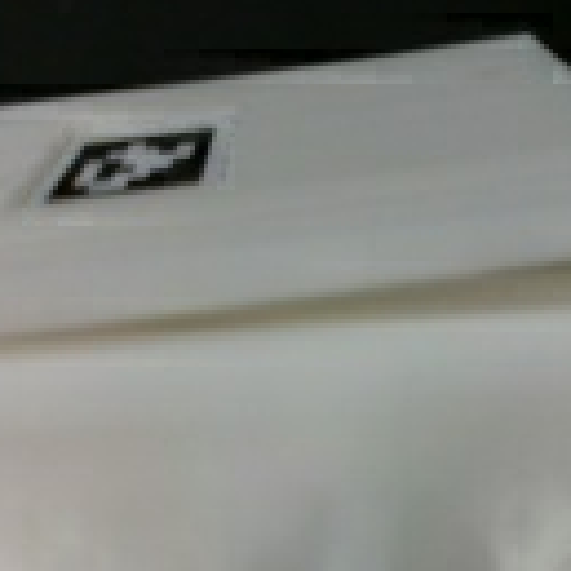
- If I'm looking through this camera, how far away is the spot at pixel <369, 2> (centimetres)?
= 12.2
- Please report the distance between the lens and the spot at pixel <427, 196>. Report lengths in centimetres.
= 7.4
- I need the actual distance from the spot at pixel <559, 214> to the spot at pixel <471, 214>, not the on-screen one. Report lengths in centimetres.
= 0.9
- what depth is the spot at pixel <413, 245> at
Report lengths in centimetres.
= 7.1
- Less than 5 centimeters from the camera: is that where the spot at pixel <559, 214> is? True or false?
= false
